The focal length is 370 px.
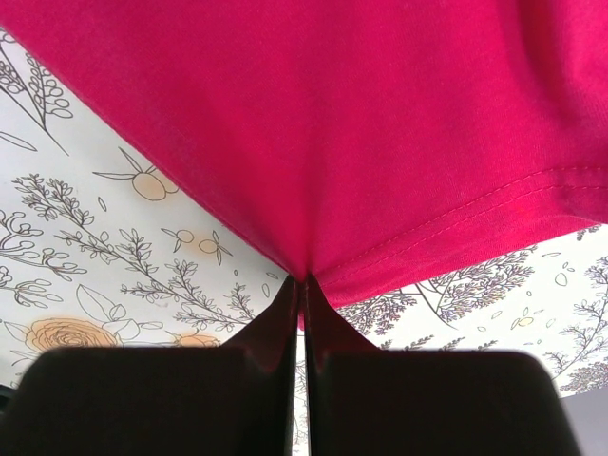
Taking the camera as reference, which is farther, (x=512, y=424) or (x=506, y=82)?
(x=506, y=82)

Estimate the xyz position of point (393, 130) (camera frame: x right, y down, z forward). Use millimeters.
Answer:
(25, -29, 106)

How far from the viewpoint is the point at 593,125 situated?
0.341 feet

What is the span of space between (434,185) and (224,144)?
66 mm

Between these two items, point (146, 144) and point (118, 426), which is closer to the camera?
point (118, 426)

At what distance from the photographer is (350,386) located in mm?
32

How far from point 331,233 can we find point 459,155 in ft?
0.16

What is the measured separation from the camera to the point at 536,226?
13.1 centimetres

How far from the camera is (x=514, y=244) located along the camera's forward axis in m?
0.14

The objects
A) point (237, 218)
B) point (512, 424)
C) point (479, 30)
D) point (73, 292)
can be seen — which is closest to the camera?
point (512, 424)

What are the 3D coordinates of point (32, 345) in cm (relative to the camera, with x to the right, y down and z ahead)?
(-12.7, 5.3, 17.2)

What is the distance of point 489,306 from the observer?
0.17 meters

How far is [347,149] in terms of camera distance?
0.11 metres

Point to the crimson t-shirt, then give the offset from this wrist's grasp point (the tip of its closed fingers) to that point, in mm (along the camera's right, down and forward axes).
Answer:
(332, 123), offset (9, -49, -45)

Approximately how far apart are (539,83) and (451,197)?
3.9 centimetres

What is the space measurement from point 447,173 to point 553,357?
16.5cm

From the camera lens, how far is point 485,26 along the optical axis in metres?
0.09

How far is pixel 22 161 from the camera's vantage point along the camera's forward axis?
10.7 cm
